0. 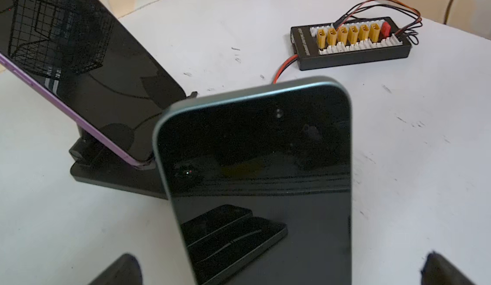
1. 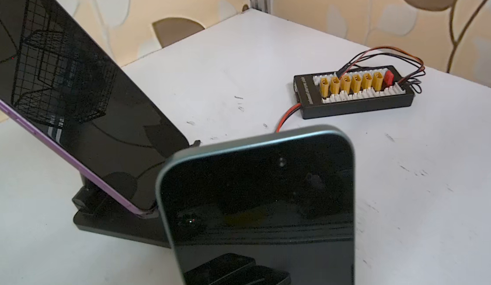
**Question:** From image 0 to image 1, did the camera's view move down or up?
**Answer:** up

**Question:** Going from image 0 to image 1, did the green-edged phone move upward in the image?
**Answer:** no

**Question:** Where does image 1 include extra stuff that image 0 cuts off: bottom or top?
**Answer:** top

